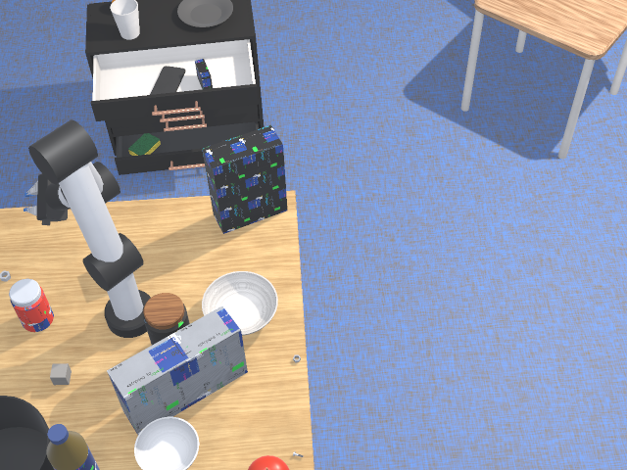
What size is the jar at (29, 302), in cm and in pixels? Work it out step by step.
Real size ≈ 10.9 cm
Edges: (19, 281), (43, 329)
Apparent size = √((43 - 19)² + (329 - 281)²) = 54 px
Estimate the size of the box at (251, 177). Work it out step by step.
Real size ≈ 15.9 cm
Edges: (210, 192), (284, 166)
Apparent size = √((284 - 210)² + (192 - 166)²) = 78 px
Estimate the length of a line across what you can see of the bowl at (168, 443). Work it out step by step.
Real size ≈ 11.1 cm
Edges: (135, 443), (198, 443)
Apparent size = 198 - 135 = 63 px
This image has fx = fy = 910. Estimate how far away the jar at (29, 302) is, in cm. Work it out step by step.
Distance = focal length · real size / apparent size = 910 · 10.9 / 54 = 183.7 cm
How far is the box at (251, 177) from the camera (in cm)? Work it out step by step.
Distance = focal length · real size / apparent size = 910 · 15.9 / 78 = 185.5 cm
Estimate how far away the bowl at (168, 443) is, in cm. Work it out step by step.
Distance = focal length · real size / apparent size = 910 · 11.1 / 63 = 160.3 cm
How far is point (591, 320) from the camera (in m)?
2.635
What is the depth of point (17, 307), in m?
1.714
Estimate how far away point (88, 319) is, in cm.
179.7
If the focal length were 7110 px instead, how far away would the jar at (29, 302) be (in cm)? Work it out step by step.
Distance = focal length · real size / apparent size = 7110 · 10.9 / 54 = 1435.2 cm
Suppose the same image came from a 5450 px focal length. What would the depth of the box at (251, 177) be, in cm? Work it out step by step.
Distance = focal length · real size / apparent size = 5450 · 15.9 / 78 = 1111.0 cm
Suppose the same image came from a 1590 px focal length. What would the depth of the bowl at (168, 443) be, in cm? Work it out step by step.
Distance = focal length · real size / apparent size = 1590 · 11.1 / 63 = 280.1 cm
